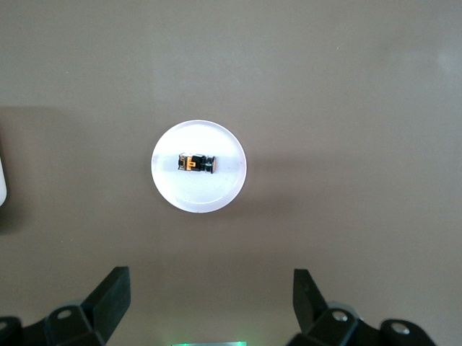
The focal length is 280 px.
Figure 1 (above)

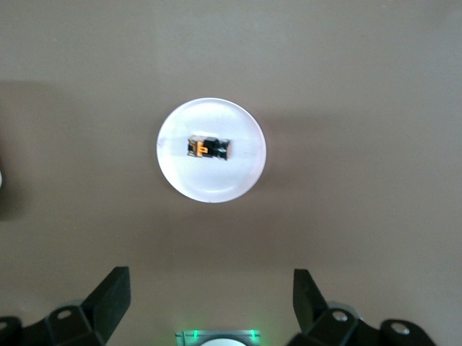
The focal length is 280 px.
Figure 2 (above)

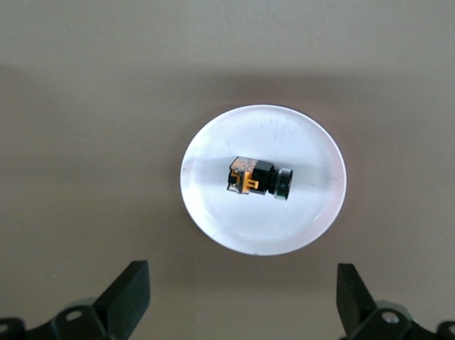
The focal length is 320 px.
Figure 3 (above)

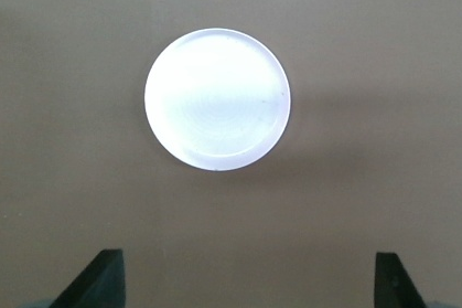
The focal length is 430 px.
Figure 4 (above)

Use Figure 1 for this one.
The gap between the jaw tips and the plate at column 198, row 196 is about 16.3 inches.
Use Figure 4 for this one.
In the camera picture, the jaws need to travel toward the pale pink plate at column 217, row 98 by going up.
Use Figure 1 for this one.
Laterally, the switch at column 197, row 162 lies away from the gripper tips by 2.0 inches left.
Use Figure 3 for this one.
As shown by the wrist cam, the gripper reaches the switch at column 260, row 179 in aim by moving up.
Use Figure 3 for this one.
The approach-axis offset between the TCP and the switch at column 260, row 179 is 6.9 inches.
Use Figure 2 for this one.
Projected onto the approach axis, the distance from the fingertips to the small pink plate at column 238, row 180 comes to 13.7 inches.
